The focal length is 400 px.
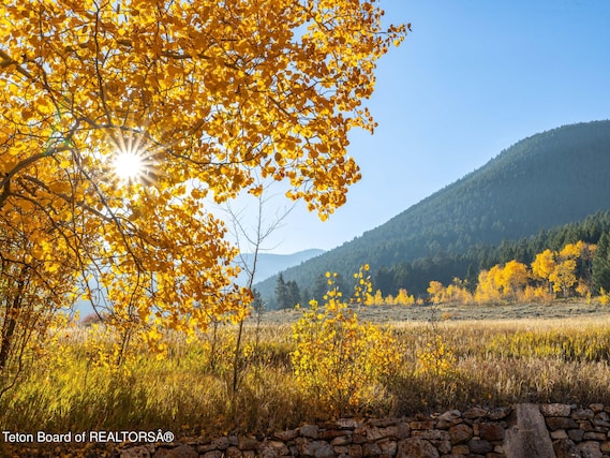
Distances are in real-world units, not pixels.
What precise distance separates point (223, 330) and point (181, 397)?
8.57ft

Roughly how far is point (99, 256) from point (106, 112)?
2.01 m

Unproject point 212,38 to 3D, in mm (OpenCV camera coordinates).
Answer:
(-600, -1240, 2562)

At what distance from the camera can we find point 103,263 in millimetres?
3631

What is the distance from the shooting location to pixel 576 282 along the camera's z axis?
6089cm

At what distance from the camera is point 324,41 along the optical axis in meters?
3.41

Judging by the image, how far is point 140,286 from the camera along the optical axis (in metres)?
3.59

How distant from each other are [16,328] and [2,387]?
967 mm

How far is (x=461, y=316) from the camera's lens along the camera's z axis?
118ft

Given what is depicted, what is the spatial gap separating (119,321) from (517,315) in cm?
3756

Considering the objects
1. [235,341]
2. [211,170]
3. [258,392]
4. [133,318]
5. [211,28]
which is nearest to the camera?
[211,28]

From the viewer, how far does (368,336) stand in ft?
22.0

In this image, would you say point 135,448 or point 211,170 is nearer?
point 211,170

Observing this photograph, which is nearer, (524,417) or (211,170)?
(211,170)

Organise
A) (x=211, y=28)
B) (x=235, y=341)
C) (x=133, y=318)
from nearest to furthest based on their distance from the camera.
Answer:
(x=211, y=28)
(x=133, y=318)
(x=235, y=341)

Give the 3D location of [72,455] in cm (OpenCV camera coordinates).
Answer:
(-248, 241, 419)

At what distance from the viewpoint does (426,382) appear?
252 inches

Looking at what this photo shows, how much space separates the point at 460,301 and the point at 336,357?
235 ft

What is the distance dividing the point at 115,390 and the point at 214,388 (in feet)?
4.34

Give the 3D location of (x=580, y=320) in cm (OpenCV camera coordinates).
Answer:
(1526, 505, 2200)

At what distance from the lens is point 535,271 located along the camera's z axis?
62574 mm

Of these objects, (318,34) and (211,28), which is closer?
(211,28)

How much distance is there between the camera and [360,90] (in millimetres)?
3124
